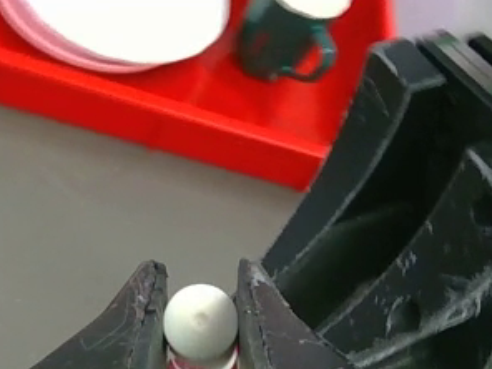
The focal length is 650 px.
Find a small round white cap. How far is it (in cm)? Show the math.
Pixel: (201, 313)
Edges: (200, 285), (200, 361)
Size in the image = 361 - 285 = 76 px
Real size ≈ 1.4 cm
Depth = focal length · real size / size in the image = 650 · 1.4 / 76 = 12.0 cm
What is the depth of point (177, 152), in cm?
58.9
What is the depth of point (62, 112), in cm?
55.7
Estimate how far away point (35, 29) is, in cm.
57.0
